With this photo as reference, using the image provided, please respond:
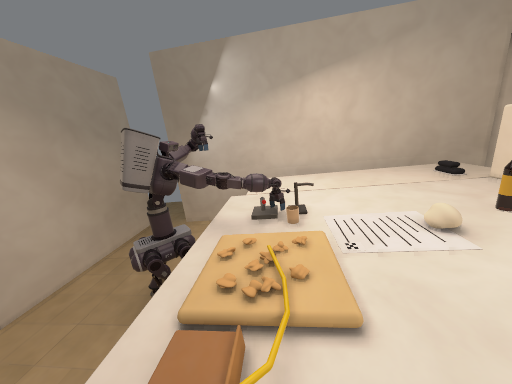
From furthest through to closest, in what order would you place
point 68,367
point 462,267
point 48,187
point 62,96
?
point 62,96, point 48,187, point 68,367, point 462,267

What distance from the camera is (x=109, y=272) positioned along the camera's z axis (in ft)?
7.332

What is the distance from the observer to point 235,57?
264.2 centimetres

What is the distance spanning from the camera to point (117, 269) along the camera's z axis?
89.55 inches

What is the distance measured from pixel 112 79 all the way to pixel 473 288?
4.161 metres

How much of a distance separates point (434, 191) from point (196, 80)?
9.849 ft

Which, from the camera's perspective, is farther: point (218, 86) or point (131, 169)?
point (218, 86)

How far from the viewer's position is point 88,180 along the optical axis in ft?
8.034

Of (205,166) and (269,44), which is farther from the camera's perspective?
(205,166)

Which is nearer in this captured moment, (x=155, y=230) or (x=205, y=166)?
(x=155, y=230)

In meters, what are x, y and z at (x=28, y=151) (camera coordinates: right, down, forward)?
(-2.196, -0.391, 1.889)

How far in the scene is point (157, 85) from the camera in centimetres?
286.1

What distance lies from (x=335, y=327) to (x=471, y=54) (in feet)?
11.783

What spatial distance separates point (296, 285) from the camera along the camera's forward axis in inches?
26.04

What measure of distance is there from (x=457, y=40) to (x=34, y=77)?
468.8cm

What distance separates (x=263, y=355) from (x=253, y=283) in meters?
0.192

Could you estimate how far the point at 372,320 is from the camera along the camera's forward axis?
0.566 m

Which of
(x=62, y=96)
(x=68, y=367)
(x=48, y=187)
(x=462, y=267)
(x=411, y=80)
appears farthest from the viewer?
(x=411, y=80)

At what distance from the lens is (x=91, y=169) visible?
2.498m

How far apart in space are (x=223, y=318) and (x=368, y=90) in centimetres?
305.9

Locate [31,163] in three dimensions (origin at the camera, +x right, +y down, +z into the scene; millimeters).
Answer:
(-2185, -277, 1904)

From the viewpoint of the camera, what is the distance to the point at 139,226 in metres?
3.239

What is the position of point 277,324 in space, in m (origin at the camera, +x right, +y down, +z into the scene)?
(0.062, 0.382, 0.564)
